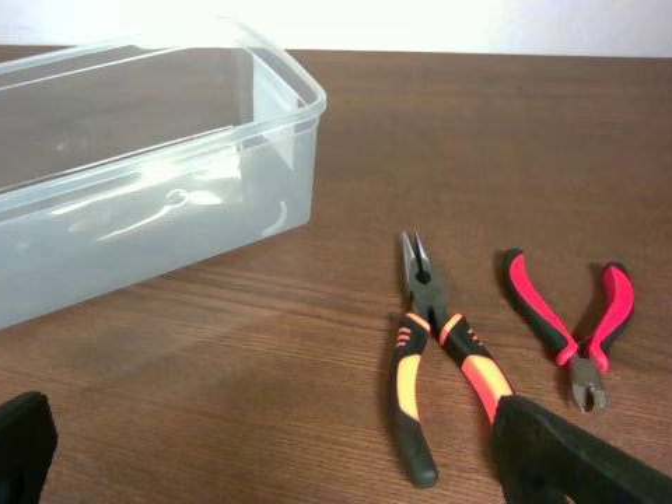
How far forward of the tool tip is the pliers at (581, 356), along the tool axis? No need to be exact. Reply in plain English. That'd be 5 in.
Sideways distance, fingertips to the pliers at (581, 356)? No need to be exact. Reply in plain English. 7 in to the right, approximately.
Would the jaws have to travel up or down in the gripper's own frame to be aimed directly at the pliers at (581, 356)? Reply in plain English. Shift down.
